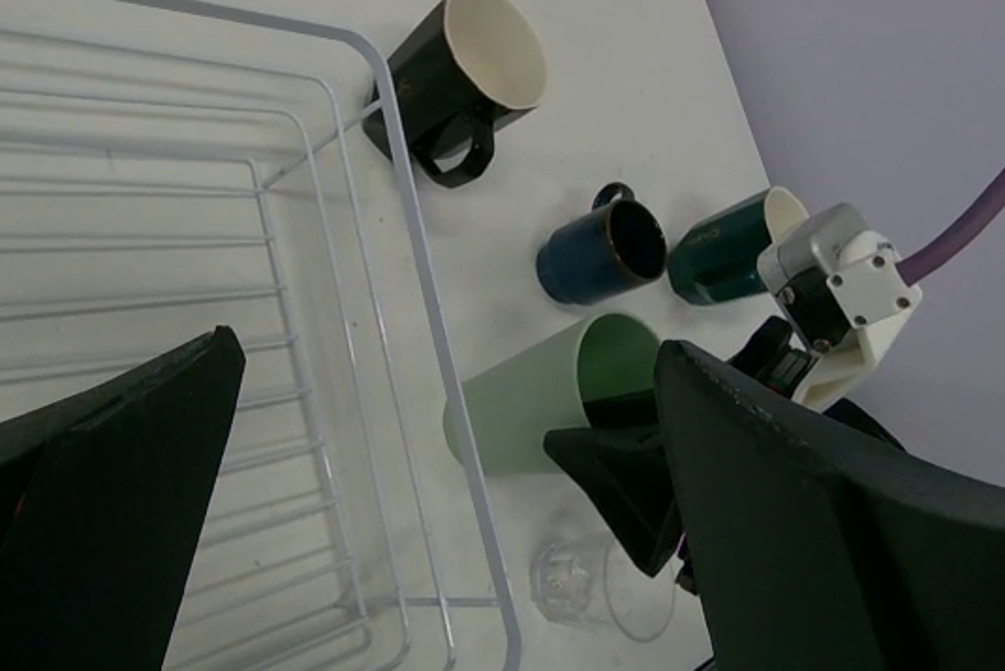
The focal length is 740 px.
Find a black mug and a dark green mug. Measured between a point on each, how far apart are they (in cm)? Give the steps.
Black mug: pixel (470, 70), depth: about 43.5 cm
Dark green mug: pixel (712, 260), depth: about 62.1 cm
Difference in the image plane: about 23.2 cm
Depth difference = 62.1 - 43.5 = 18.6 cm
Distance = sqrt(difference in the image plane^2 + depth difference^2) = sqrt(23.2^2 + 18.6^2) = 29.7 cm
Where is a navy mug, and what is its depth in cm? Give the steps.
Pixel: (603, 254)
Opposite edges: (555, 300), (651, 215)
Apparent size = sqrt((651 - 555)^2 + (300 - 215)^2) = 128 px
Actual size: about 9.4 cm
Distance = focal length * actual size / apparent size = 740 * 9.4 / 128 = 54.3 cm
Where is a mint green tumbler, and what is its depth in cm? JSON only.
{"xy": [534, 395], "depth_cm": 38.7}
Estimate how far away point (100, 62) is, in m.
0.393
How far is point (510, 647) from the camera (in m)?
0.317
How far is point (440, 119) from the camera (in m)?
0.440
